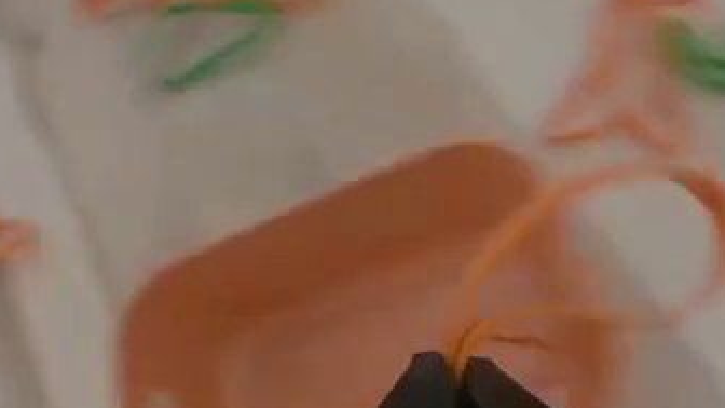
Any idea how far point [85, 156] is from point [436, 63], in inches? 7.1
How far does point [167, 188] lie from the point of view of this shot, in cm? 33.3
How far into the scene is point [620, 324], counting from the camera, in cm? 24.3
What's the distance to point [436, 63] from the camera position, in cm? 31.3
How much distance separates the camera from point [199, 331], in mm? 267
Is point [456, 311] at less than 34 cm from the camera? Yes.
